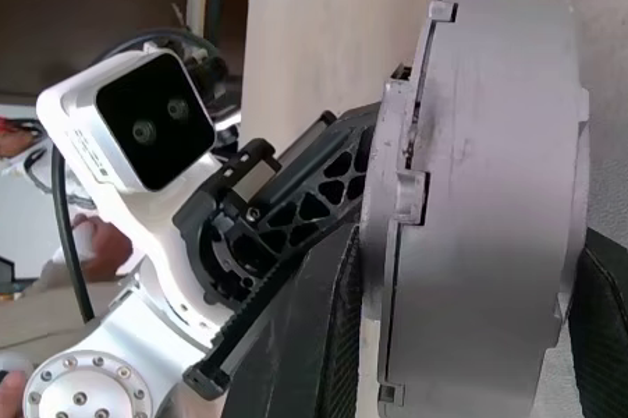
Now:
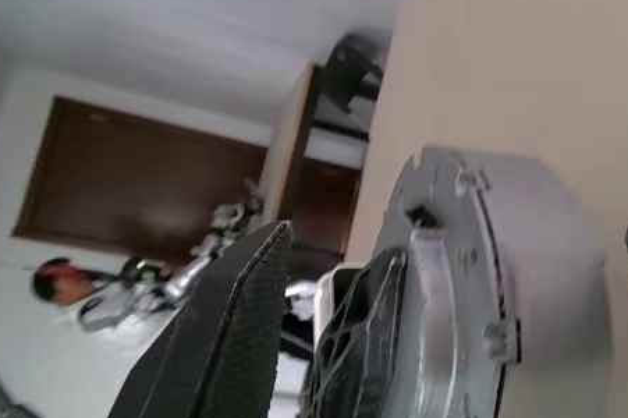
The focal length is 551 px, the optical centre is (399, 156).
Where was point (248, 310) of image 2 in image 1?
on the gripper
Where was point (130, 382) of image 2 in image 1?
on the gripper
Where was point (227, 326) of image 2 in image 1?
on the gripper
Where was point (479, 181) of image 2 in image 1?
moved
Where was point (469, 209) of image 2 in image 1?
moved
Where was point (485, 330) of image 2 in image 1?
moved
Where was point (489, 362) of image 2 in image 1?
moved
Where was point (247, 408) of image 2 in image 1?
on the gripper
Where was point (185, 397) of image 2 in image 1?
on the gripper
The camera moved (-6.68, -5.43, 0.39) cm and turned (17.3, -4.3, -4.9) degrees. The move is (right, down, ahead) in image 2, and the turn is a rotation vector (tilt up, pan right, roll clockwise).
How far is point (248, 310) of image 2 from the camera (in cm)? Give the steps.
Same point in image 1: it moves with the camera, so can't triangulate
Depth ≈ 7.8 cm
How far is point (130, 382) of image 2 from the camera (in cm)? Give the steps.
Same point in image 1: it moves with the camera, so can't triangulate
Depth ≈ 6.8 cm
